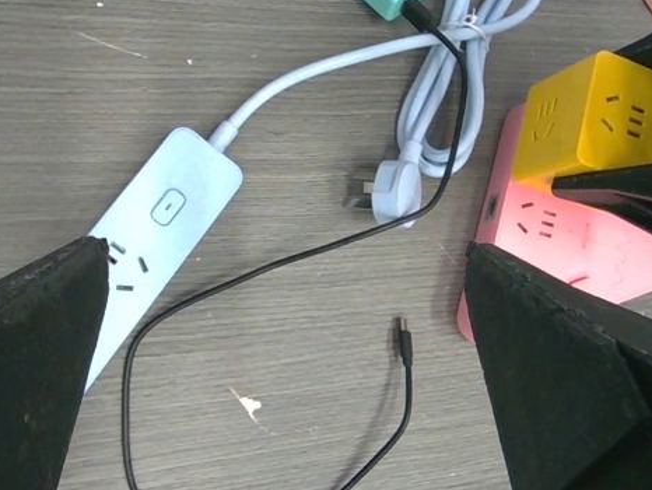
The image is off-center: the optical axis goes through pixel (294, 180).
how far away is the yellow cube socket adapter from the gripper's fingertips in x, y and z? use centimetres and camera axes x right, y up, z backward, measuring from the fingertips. (15.2, 5.1, -13.4)
